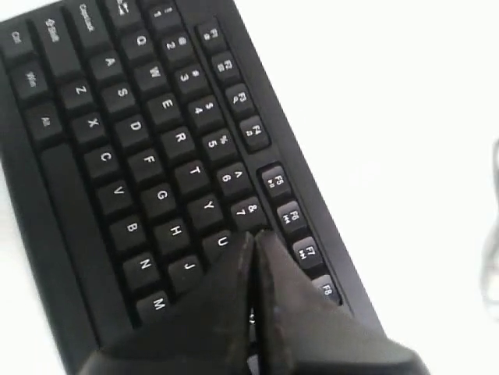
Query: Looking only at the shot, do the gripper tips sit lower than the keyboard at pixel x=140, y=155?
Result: yep
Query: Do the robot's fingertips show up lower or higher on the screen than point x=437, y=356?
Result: higher
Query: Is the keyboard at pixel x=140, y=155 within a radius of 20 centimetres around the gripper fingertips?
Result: yep
